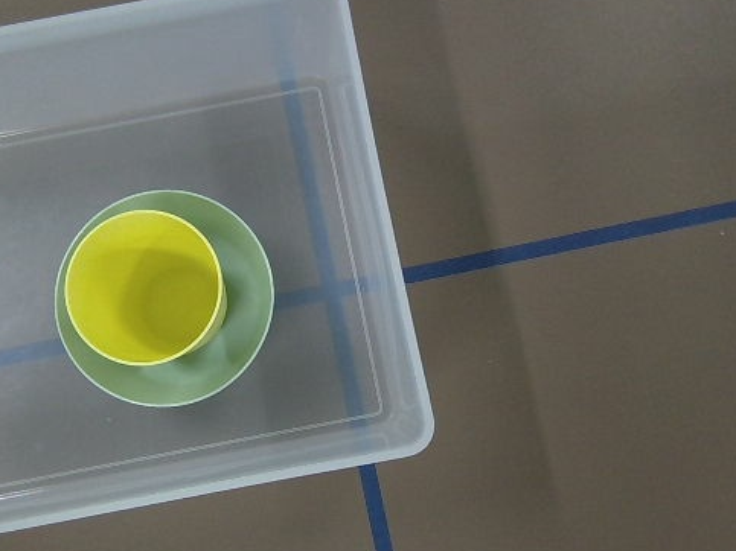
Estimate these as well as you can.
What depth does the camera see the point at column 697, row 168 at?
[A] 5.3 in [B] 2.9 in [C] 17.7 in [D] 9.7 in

C

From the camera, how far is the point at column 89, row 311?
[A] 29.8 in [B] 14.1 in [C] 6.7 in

B

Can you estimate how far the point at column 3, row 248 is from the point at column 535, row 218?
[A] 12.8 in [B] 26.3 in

A

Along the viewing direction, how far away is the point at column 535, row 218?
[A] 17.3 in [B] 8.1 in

A

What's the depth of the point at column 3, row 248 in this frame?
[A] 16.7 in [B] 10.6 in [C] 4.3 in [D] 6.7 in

A

